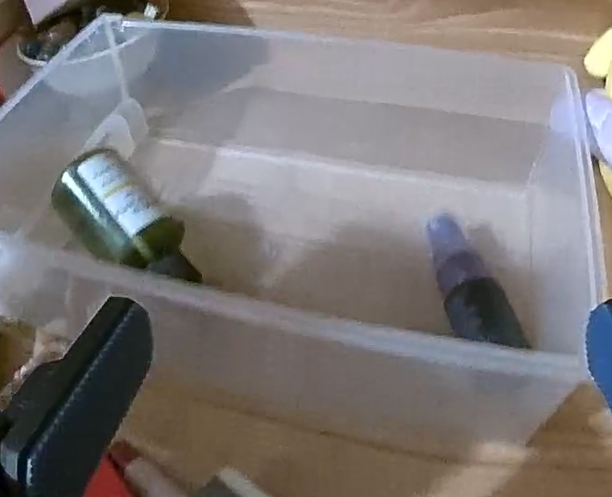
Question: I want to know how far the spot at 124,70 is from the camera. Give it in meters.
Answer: approx. 0.308m

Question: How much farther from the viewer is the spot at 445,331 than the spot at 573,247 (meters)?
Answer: approx. 0.049m

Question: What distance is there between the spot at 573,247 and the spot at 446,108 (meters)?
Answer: approx. 0.113m

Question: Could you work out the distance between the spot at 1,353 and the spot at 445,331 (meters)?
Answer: approx. 0.205m

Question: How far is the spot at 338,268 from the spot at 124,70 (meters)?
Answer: approx. 0.173m

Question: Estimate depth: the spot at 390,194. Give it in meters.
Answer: approx. 0.291m

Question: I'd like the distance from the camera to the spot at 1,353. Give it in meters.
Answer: approx. 0.239m

